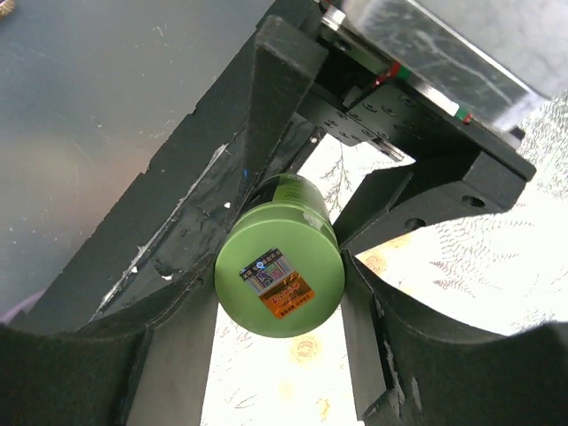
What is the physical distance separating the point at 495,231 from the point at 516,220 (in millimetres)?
24

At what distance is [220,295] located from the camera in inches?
5.23

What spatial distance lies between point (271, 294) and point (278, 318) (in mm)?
11

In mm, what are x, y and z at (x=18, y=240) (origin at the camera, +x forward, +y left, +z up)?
(354, 273, -25)

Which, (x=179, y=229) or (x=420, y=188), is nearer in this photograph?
(x=420, y=188)

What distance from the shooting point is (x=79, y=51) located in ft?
1.272

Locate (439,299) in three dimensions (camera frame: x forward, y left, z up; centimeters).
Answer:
(33.5, -15.0, -8.0)

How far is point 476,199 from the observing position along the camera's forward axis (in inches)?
4.80

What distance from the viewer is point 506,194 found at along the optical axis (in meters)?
0.115

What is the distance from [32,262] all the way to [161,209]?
0.464ft

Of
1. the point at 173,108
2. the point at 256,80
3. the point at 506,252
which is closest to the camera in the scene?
the point at 256,80

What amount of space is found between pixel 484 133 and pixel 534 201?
0.993 feet

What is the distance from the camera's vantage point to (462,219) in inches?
13.67

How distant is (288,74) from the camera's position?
0.359ft

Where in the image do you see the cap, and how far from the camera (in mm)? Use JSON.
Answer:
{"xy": [280, 280], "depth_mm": 130}

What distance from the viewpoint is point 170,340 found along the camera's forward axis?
0.263 ft

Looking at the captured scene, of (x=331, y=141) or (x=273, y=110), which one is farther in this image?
(x=331, y=141)

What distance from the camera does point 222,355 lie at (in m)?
0.330
